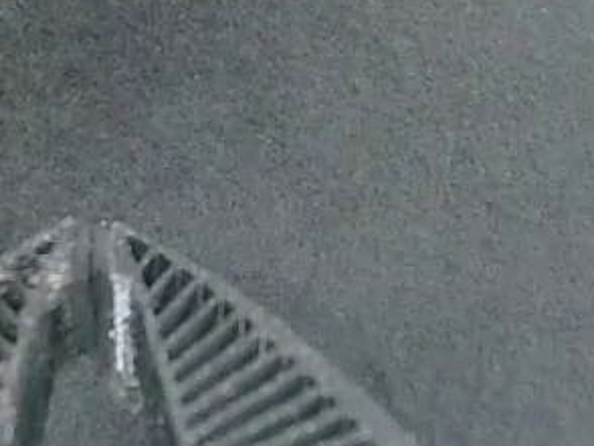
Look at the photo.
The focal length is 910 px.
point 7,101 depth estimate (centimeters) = 21
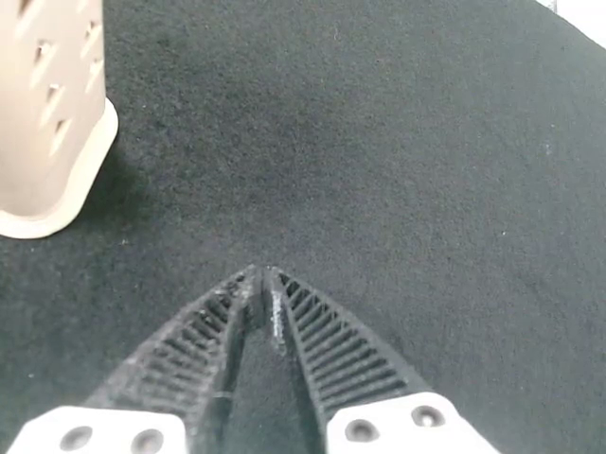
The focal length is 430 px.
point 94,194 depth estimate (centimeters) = 20
